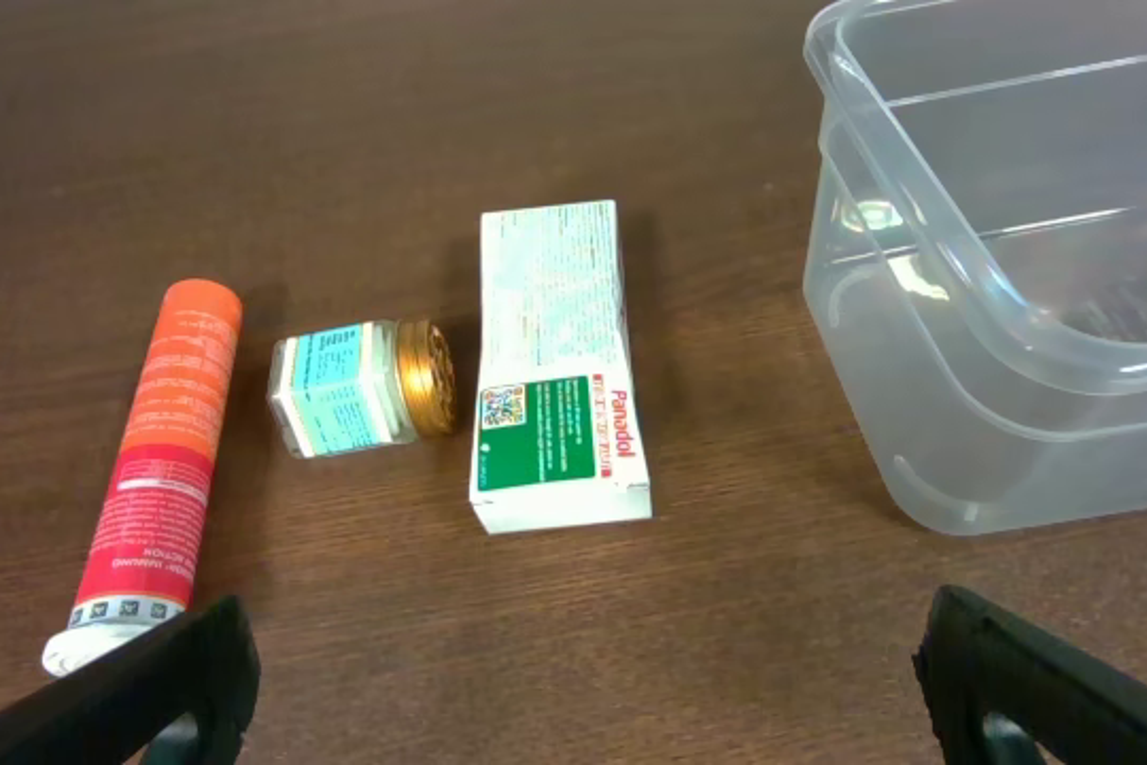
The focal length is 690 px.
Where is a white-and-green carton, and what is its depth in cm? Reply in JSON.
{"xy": [557, 364], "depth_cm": 21.5}
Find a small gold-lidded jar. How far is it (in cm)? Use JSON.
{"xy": [355, 387], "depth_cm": 21.2}
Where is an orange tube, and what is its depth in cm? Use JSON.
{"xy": [149, 472], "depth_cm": 21.0}
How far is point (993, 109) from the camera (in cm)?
22.6
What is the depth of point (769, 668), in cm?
18.7
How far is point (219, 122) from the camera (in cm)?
36.7
